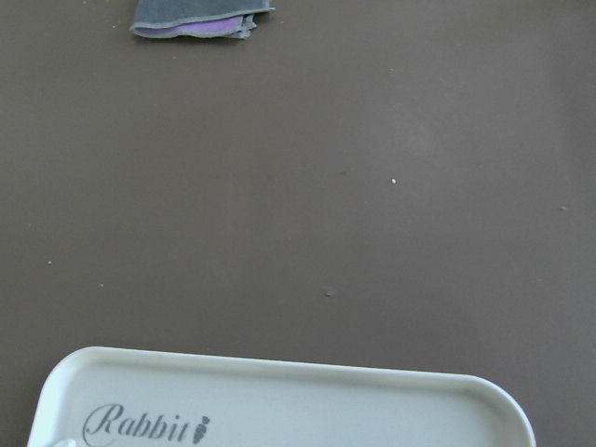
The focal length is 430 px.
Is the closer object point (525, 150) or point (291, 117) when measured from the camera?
point (525, 150)

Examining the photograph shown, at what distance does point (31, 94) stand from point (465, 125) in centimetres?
39.5

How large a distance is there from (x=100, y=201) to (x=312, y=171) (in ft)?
0.58

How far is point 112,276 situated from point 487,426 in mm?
276

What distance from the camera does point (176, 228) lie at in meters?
0.33

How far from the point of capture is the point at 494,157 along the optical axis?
0.31 meters

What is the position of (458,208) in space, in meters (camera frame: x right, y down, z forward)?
(0.112, -0.010, 0.304)

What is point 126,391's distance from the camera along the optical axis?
11.50 inches

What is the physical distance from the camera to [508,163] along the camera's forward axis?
30.9cm

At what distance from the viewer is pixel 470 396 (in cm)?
25.7

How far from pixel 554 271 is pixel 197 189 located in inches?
10.28

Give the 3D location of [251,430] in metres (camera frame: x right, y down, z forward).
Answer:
(-0.030, 0.131, 0.271)

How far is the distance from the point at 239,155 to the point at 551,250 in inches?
9.28

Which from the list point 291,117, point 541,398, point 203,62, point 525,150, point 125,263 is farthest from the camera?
point 203,62

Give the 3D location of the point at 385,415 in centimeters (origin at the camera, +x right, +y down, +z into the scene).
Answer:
(5.2, 11.8, 26.2)

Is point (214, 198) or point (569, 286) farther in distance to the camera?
point (214, 198)

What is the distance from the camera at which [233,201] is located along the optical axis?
1.098ft

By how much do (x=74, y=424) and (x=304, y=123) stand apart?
0.27 metres

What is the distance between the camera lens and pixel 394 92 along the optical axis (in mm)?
346

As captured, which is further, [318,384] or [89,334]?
[89,334]

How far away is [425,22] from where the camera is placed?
1.201ft

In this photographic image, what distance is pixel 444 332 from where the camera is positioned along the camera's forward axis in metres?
0.28

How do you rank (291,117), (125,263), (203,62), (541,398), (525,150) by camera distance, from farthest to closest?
(203,62)
(291,117)
(125,263)
(525,150)
(541,398)
